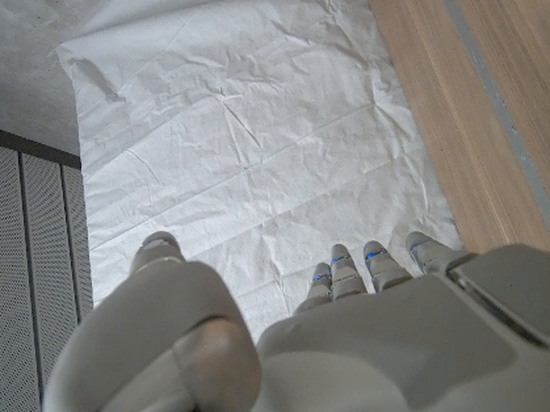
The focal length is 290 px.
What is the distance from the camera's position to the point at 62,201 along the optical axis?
4.979 ft

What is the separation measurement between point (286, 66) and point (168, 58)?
344mm

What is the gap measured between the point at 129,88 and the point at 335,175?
630mm

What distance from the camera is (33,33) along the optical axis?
3.346 feet

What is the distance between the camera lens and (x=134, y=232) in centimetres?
71.5

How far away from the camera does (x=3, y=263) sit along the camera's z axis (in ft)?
3.866

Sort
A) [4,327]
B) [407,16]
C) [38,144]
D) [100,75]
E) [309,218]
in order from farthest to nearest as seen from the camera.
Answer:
[38,144]
[4,327]
[100,75]
[309,218]
[407,16]

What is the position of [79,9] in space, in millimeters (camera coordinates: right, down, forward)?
(-648, -594, 992)

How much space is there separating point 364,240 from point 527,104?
1.084 ft

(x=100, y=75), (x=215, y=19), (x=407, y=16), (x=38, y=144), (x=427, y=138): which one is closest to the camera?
(x=407, y=16)

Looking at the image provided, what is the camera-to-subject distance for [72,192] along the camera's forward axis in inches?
62.92

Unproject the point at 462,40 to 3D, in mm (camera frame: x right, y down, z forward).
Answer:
(189, -153, 305)

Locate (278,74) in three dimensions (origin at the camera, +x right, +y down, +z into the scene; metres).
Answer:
(0.008, -0.262, 0.651)

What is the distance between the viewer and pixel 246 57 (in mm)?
689

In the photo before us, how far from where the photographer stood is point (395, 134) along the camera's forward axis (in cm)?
56.0

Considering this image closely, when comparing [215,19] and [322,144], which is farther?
[215,19]

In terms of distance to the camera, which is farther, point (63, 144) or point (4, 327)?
point (63, 144)

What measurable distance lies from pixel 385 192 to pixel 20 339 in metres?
1.462

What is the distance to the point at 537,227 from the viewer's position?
0.889ft

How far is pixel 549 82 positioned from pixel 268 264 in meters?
0.469

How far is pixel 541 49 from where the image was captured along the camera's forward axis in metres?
0.208

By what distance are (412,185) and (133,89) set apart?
0.748 m

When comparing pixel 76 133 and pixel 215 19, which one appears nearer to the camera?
pixel 215 19
